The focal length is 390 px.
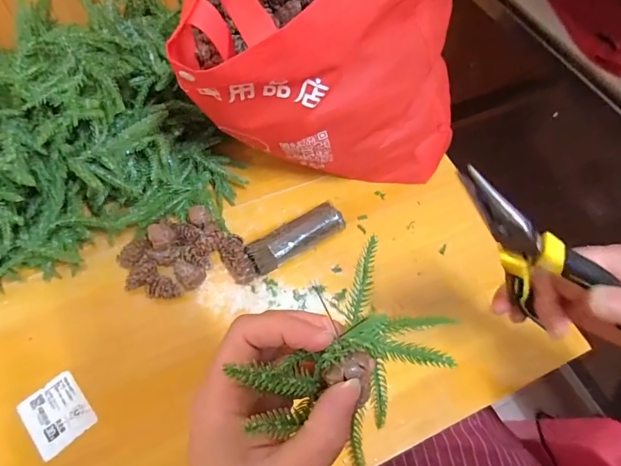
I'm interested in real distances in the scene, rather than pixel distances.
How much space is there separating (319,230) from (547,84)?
0.464 m

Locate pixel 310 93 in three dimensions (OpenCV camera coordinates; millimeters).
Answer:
(0, -119, 334)

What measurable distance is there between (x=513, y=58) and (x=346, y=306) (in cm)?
53.1

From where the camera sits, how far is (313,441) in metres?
0.165

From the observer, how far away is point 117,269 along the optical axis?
0.415 m

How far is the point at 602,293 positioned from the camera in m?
0.217

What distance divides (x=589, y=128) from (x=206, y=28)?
550 mm

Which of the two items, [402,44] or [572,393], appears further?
[572,393]

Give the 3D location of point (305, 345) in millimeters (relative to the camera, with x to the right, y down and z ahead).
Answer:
(-2, 49, 170)

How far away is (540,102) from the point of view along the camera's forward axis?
2.091 ft

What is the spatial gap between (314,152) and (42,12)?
0.388 m

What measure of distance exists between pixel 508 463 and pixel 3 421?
0.466m

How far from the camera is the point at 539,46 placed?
594 millimetres

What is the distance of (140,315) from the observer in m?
0.398

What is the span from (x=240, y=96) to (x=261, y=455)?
0.268 metres

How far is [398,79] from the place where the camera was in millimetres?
404

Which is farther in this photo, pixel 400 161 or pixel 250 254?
pixel 400 161

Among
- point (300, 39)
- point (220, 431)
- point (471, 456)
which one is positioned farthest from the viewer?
point (471, 456)

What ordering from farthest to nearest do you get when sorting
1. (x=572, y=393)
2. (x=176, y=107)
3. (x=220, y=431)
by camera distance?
(x=572, y=393) > (x=176, y=107) > (x=220, y=431)

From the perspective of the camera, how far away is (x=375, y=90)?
16.06 inches

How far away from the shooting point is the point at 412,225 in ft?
1.501

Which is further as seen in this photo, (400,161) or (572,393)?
(572,393)

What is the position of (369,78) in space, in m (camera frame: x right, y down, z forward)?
(0.060, -0.157, 0.398)
